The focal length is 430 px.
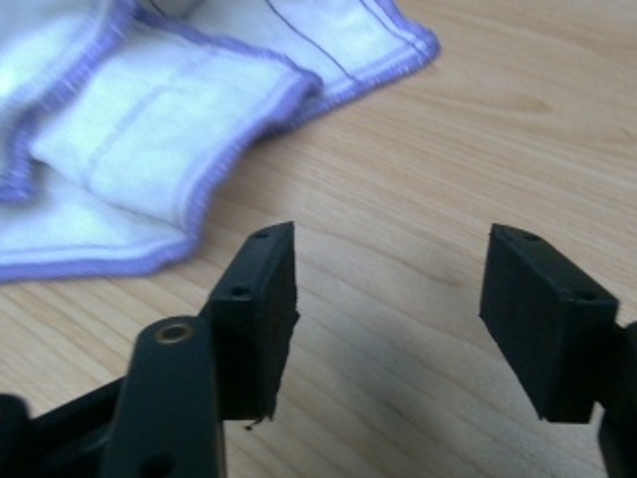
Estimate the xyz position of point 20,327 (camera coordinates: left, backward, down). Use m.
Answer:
(0.088, -0.135, 0.026)

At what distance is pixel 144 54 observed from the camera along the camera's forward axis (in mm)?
169

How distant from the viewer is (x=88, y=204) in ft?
0.518

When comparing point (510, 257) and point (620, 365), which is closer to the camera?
point (620, 365)

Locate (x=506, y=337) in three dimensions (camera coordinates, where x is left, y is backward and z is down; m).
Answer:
(-0.039, -0.086, 0.020)

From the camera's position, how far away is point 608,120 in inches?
6.57

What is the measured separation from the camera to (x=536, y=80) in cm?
18.2

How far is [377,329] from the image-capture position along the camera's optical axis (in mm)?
127

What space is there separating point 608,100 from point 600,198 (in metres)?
0.055

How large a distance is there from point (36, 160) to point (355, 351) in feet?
0.455

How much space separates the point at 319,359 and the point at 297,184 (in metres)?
0.065

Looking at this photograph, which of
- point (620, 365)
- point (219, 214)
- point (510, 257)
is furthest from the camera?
point (219, 214)

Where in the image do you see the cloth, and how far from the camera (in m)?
[124,128], 0.146 m

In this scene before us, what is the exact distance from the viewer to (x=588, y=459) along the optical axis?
0.105m

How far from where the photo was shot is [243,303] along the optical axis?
71 mm

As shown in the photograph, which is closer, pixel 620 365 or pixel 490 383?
pixel 620 365

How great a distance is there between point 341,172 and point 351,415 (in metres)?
0.084

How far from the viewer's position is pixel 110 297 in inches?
5.43
